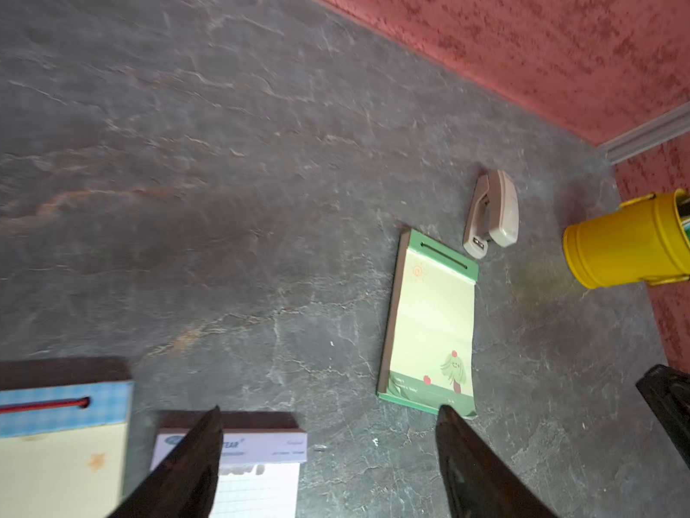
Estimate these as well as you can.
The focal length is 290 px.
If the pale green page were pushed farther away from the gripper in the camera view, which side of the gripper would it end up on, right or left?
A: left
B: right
B

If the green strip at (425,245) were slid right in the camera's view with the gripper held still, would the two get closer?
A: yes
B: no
B

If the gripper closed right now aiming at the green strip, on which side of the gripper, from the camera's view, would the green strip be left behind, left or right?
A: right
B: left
A

